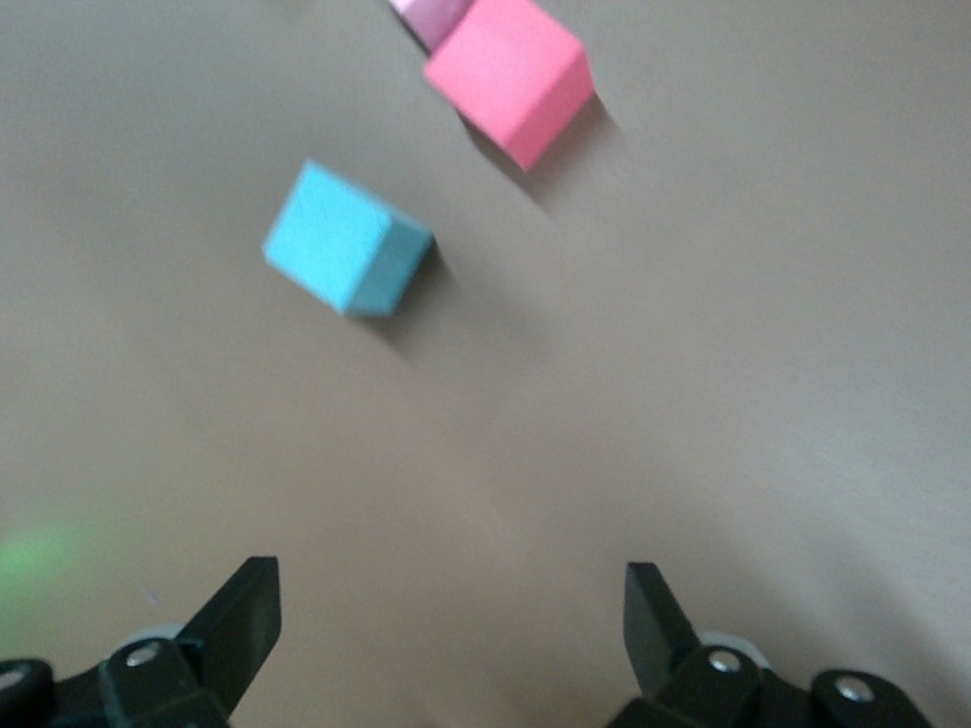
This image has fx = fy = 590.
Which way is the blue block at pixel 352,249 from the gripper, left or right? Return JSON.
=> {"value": "left"}
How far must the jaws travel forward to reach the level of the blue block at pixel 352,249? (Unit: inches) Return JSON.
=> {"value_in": 6.5}
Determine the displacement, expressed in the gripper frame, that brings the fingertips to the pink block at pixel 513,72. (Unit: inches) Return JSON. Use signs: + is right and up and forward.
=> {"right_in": 0.9, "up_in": 7.8, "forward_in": 5.7}
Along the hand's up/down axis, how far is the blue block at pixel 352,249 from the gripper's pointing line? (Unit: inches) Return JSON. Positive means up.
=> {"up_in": 4.5}
